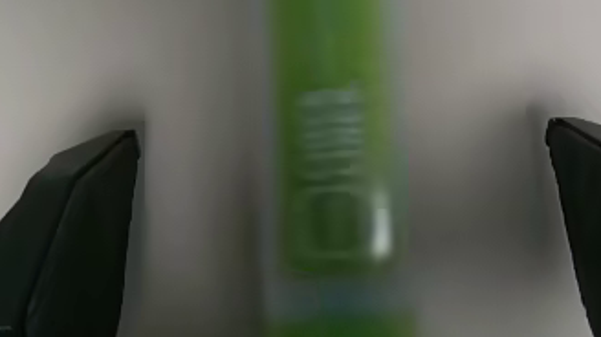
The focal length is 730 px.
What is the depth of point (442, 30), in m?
0.124
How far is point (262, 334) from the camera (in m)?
0.124
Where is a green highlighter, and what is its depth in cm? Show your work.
Position in the image: (338, 303)
Opposite edges: (263, 148), (392, 139)
Size in pixels = √((392 − 263)² + (148 − 139)²) = 129 px
Physical size ≈ 2.2 cm
Depth = focal length × physical size ÷ size in pixels = 730 × 2.2 ÷ 129 = 12.4 cm
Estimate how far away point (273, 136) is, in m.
0.123
